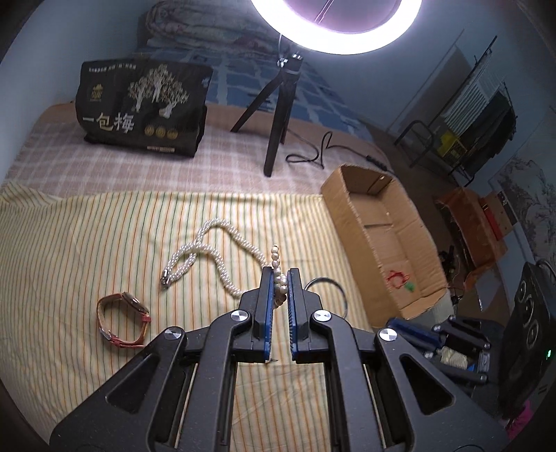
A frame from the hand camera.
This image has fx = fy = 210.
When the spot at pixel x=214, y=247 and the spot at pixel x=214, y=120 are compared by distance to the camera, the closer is the spot at pixel x=214, y=247.
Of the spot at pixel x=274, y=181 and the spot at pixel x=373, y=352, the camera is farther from the spot at pixel x=274, y=181.
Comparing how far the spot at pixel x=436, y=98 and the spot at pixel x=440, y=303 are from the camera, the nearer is the spot at pixel x=440, y=303.
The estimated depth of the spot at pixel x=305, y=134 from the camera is 48.1 cm.
